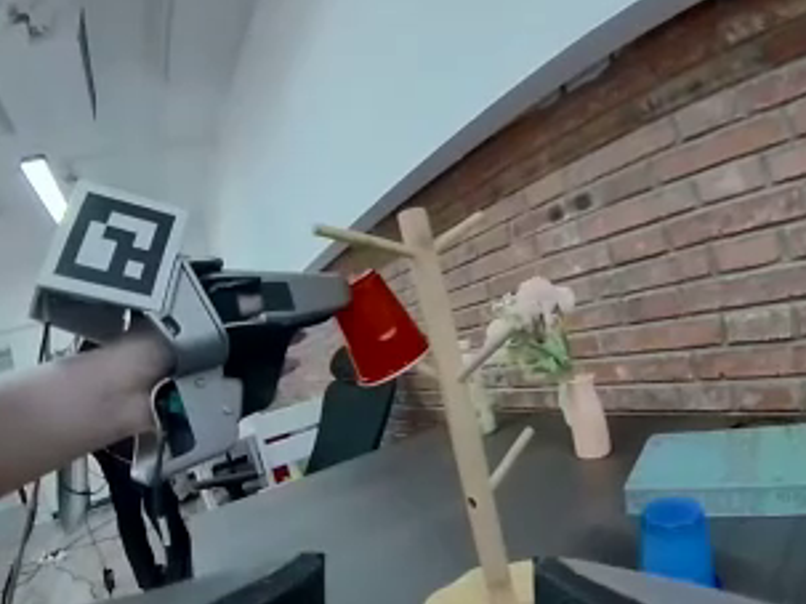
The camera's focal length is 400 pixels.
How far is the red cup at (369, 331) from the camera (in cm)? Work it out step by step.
Actual size: about 5.4 cm
Edge pixels: (346, 348), (402, 308)
Size in pixels = sqrt((402 - 346)^2 + (348 - 308)^2) = 69 px
Distance from the camera = focal length * actual size / size in pixels = 400 * 5.4 / 69 = 31.3 cm
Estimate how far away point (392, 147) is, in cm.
103.1
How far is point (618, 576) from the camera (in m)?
0.08
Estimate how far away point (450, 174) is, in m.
1.06
